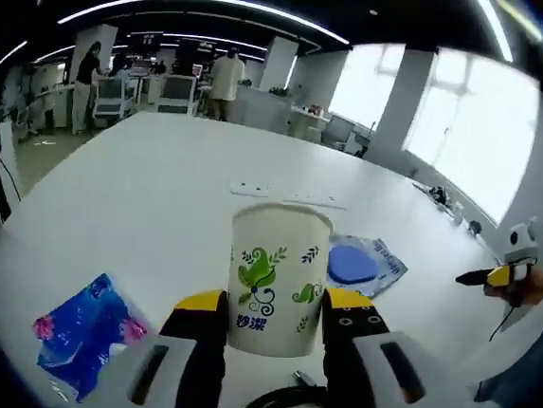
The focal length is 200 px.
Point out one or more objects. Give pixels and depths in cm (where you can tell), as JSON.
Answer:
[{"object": "long white strip", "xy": [287, 195], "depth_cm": 44.5}, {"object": "white paper cup", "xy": [278, 276], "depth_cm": 9.2}, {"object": "white table", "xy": [145, 205], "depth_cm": 28.0}, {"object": "blue floral packet", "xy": [83, 333]}]

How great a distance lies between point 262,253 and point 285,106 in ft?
5.304

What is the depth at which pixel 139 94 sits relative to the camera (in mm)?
2458

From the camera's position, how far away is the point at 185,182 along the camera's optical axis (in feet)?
1.210

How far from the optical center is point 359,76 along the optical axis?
321.4cm

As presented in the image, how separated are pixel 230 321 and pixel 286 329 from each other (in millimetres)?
31

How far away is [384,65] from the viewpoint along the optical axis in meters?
2.578

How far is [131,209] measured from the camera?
0.860ft

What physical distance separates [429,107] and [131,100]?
4203 millimetres

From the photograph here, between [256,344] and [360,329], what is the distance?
51 millimetres

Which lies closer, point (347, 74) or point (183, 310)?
point (183, 310)

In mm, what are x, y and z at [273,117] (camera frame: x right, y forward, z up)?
(13, 1514, 701)

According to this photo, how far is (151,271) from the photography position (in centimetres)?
19.6

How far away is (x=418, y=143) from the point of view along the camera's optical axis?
210.4 centimetres

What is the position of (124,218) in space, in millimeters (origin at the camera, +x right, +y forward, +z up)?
(-221, 241, -23)

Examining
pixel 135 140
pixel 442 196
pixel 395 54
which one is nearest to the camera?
pixel 135 140

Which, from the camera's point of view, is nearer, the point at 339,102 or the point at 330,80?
the point at 339,102

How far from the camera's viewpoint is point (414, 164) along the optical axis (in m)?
2.124
